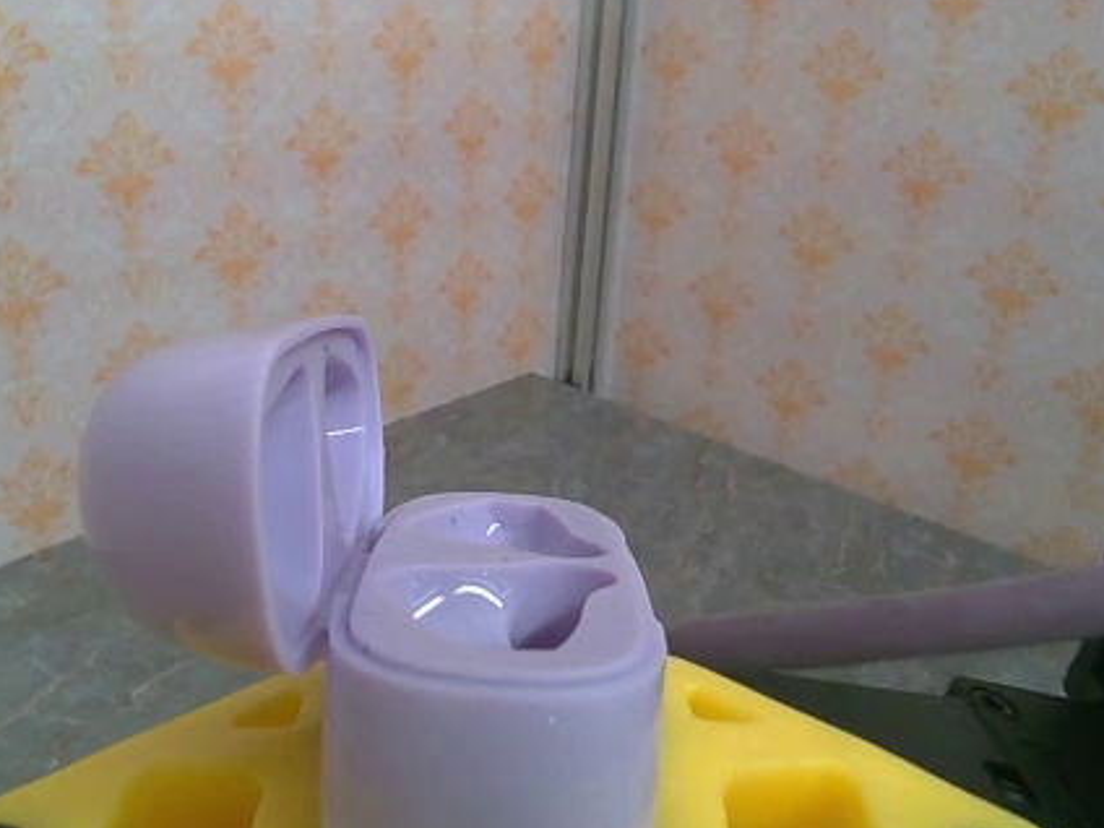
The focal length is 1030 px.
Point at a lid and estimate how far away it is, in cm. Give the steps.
Location: (235, 449)
Edges: (231, 337), (231, 660)
Size in the image = 660 - 337 = 323 px
Actual size ~ 2.2 cm
Depth = focal length * actual size / size in the image = 1030 * 2.2 / 323 = 7.0 cm
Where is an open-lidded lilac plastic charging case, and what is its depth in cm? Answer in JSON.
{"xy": [496, 701], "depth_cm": 5.6}
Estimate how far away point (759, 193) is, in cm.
79.3
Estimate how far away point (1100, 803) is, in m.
0.14
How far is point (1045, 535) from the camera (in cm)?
69.9
